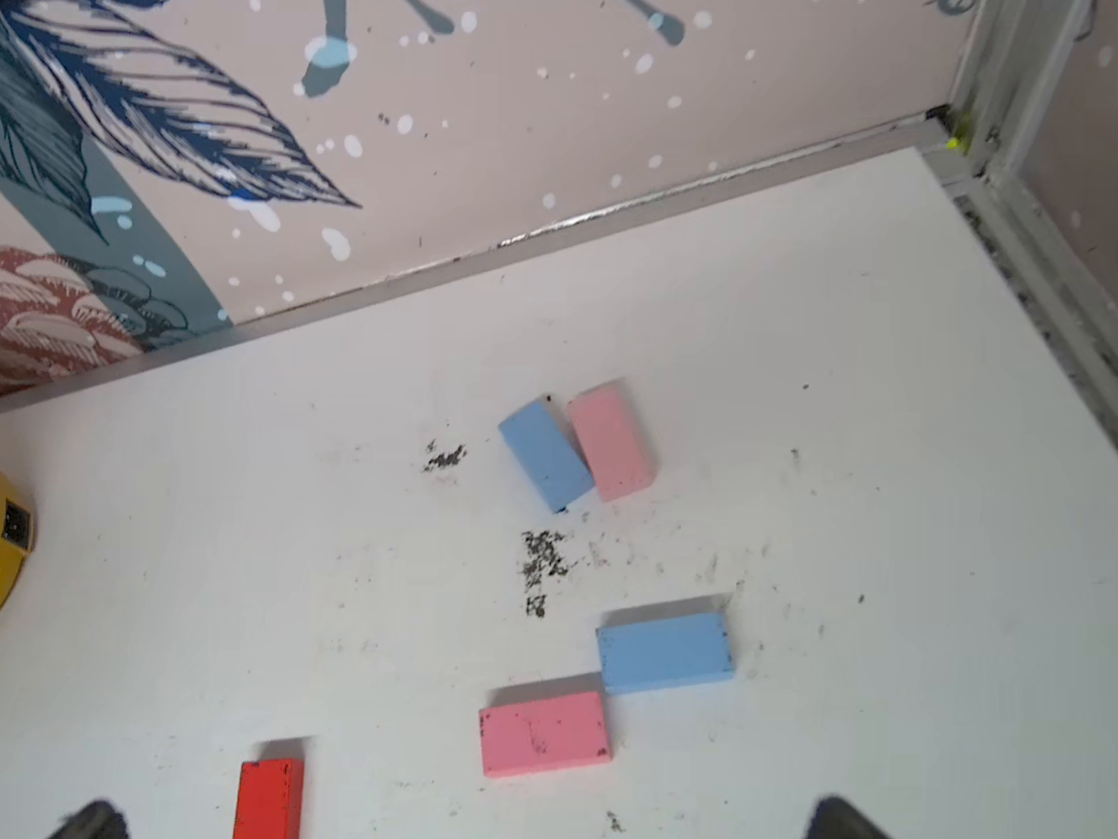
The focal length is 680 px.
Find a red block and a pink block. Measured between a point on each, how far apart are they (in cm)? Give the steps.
Red block: at (272, 780), depth: about 34.7 cm
Pink block: at (547, 734), depth: about 32.2 cm
Gap in the image plane: about 14.1 cm
Depth gap = 34.7 - 32.2 = 2.5 cm
Distance = sqrt(gap in the image plane^2 + depth gap^2) = sqrt(14.1^2 + 2.5^2) = 14.3 cm
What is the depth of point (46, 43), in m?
0.398
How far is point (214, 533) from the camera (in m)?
0.450
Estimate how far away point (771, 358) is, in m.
0.399
